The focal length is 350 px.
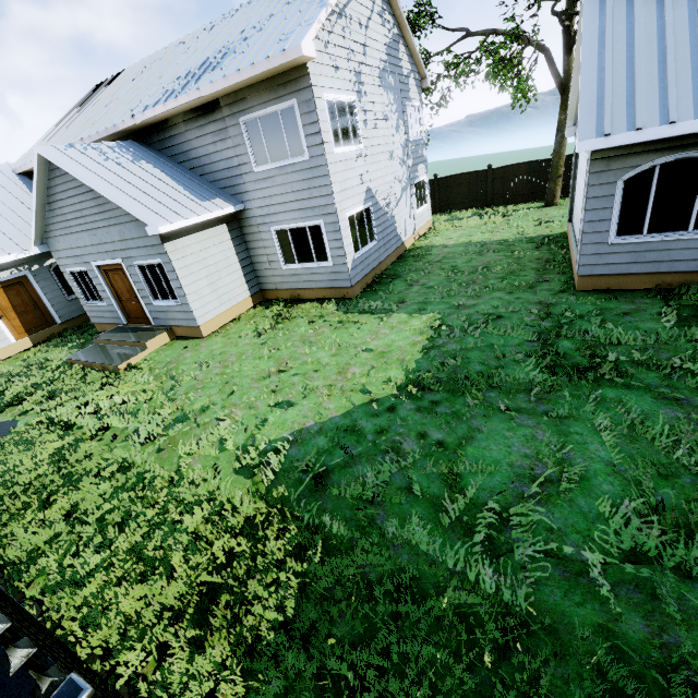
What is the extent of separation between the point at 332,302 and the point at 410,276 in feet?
9.89

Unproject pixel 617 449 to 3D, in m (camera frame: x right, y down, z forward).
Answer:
(3.39, 1.27, 4.39)

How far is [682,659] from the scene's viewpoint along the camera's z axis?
290cm

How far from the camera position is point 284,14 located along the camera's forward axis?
9.68 meters

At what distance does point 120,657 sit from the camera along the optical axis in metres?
3.69

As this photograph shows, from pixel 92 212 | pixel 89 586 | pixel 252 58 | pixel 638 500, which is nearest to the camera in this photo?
pixel 638 500

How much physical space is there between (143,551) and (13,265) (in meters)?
14.0

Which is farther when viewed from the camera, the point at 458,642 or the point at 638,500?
the point at 638,500

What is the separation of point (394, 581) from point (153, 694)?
2523 mm

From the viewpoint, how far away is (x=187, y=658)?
3494 mm

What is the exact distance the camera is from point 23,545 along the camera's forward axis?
214 inches

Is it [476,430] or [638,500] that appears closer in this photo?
[638,500]

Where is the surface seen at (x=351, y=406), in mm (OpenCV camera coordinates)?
(50, 1052, 6414)

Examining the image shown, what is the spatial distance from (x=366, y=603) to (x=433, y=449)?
7.00 ft

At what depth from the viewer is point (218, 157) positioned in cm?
1081

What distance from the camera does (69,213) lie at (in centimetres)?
1062

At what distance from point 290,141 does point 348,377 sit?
6.95 metres

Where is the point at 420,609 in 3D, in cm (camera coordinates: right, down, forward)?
(71, 260, 349)

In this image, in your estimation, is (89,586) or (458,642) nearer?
(458,642)

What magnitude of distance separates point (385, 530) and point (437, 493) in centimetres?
87

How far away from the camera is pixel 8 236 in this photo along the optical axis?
506 inches

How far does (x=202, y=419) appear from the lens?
7.12m

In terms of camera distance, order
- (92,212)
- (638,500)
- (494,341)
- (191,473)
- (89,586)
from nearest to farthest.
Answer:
(638,500)
(89,586)
(191,473)
(494,341)
(92,212)
